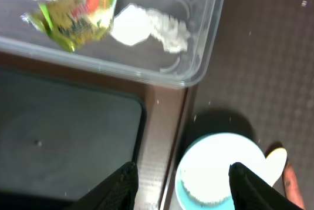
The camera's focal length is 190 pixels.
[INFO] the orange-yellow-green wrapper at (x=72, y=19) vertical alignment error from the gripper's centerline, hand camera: up by 6 cm
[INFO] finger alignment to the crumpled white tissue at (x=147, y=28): left by 4 cm and up by 5 cm
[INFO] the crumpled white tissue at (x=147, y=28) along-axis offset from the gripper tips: 18 cm
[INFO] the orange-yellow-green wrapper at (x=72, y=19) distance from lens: 20 cm
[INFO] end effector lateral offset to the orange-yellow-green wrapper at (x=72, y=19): left by 11 cm
